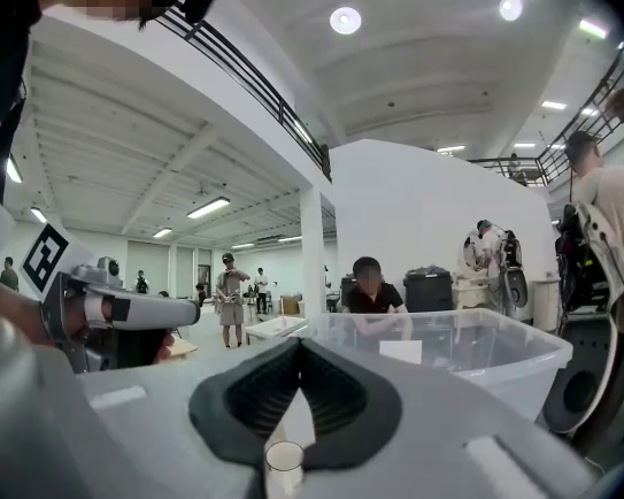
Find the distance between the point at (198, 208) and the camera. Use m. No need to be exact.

2.67 m

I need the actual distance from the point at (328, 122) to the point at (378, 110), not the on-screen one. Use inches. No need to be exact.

87 in

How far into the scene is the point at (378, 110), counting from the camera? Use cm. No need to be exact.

474 cm

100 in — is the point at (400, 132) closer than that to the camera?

no

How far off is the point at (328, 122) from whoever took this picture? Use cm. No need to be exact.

411 cm

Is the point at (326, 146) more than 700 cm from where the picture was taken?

no

